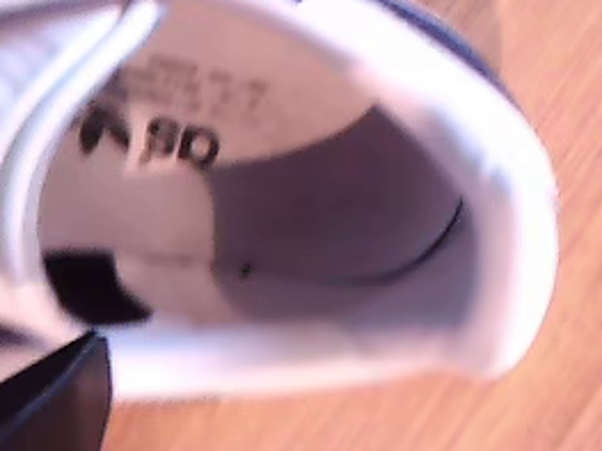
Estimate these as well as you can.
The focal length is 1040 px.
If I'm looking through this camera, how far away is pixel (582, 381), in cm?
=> 27.2 centimetres
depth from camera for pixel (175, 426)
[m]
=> 0.269 metres
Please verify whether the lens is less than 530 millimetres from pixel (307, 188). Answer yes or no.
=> yes
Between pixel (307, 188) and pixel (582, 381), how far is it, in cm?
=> 9.2 centimetres
